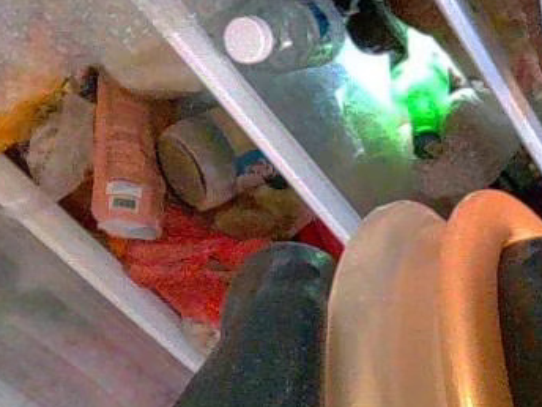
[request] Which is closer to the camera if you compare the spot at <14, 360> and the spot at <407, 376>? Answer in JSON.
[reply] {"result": "spot at <407, 376>"}
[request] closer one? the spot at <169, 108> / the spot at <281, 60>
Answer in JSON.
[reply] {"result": "spot at <281, 60>"}
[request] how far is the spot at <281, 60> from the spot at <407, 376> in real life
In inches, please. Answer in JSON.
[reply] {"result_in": 16.0}
